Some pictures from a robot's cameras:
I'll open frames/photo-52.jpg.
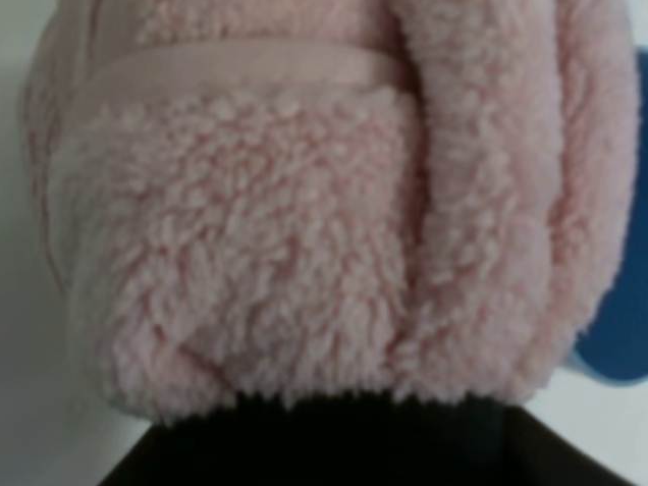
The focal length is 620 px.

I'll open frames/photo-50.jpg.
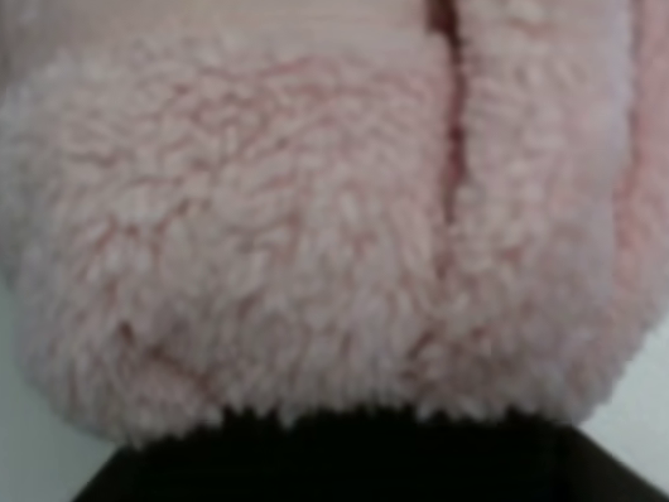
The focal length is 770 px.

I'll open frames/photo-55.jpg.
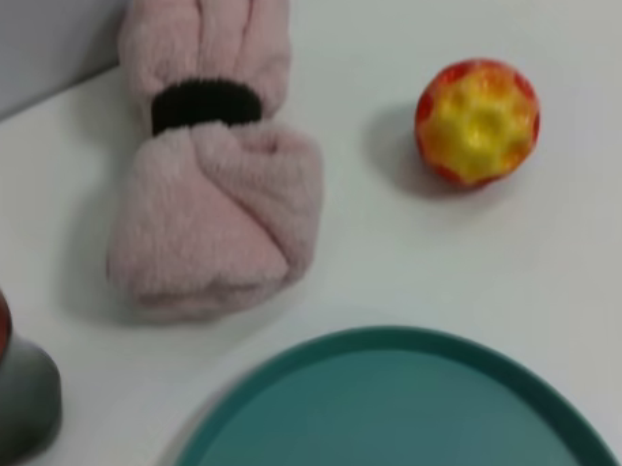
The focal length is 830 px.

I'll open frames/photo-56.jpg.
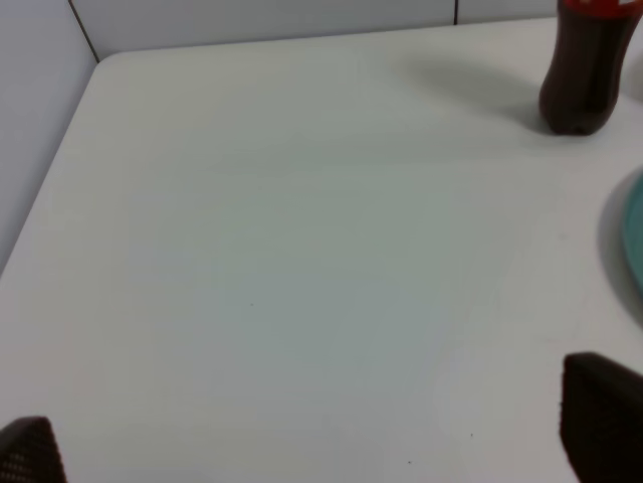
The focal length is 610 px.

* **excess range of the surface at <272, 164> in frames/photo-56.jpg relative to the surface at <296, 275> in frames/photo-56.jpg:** 87 mm
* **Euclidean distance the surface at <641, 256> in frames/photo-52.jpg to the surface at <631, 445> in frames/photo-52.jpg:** 99 mm
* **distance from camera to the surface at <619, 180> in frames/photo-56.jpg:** 487 mm
